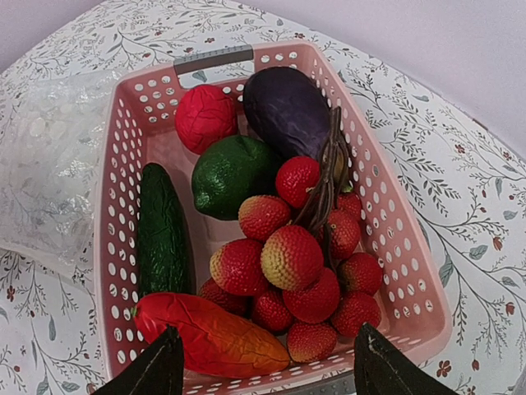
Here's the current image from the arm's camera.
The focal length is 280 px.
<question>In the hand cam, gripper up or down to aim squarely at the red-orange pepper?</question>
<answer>down</answer>
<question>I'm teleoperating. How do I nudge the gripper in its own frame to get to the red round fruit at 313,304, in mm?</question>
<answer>right by 30 millimeters, down by 45 millimeters and forward by 59 millimeters</answer>
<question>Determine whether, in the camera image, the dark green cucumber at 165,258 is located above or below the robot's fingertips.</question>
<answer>above</answer>
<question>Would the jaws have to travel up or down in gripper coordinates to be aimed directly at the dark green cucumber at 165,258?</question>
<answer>down</answer>
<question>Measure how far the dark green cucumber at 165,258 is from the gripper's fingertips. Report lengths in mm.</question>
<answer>129 millimeters</answer>
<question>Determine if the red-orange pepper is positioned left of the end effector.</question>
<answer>yes</answer>
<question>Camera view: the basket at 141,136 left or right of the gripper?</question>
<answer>left</answer>
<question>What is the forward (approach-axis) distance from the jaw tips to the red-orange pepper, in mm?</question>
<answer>34 millimeters</answer>
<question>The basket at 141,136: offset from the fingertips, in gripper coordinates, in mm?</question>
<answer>left by 135 millimeters, up by 25 millimeters and forward by 224 millimeters</answer>
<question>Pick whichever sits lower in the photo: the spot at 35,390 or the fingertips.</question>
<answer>the spot at 35,390</answer>
